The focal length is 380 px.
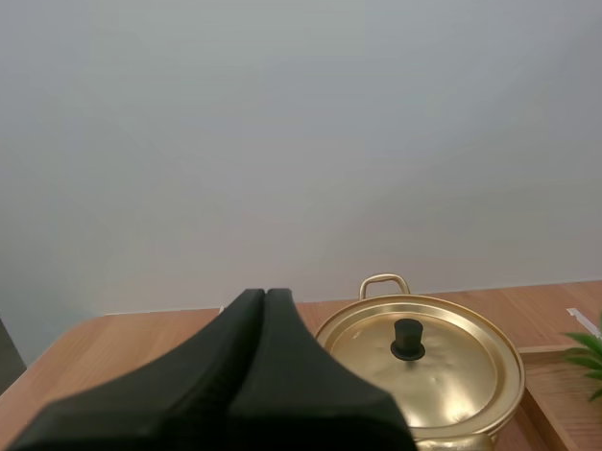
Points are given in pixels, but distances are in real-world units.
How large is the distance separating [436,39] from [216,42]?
244 millimetres

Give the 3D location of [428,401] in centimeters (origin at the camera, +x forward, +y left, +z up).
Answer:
(26.6, -9.2, -12.7)

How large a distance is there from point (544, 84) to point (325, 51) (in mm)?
256

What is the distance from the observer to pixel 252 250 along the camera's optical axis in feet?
1.677

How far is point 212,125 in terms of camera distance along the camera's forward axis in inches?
17.66

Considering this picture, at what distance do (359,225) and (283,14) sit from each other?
0.263m

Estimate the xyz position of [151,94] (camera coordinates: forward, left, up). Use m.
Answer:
(0.437, 0.175, 0.153)

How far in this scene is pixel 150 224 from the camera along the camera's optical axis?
50.1cm

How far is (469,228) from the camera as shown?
48.7 cm

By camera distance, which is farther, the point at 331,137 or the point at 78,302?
the point at 78,302

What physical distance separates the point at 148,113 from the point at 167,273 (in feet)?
0.715

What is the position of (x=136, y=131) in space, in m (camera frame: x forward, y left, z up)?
(0.455, 0.199, 0.114)

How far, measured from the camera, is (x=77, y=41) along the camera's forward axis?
41.9 centimetres

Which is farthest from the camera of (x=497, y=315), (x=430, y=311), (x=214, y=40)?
(x=497, y=315)

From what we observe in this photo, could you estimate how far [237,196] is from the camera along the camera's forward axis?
18.96 inches

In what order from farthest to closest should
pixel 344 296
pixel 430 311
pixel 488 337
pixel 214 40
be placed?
pixel 344 296 > pixel 214 40 > pixel 430 311 > pixel 488 337

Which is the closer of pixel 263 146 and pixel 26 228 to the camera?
pixel 263 146

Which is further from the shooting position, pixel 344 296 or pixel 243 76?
pixel 344 296

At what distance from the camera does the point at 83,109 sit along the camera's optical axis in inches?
17.58

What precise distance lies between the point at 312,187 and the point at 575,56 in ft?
1.090

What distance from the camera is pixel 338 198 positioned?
1.569 ft

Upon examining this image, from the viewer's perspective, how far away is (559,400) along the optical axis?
1.071 ft

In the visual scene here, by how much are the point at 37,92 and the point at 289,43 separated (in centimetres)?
30.0
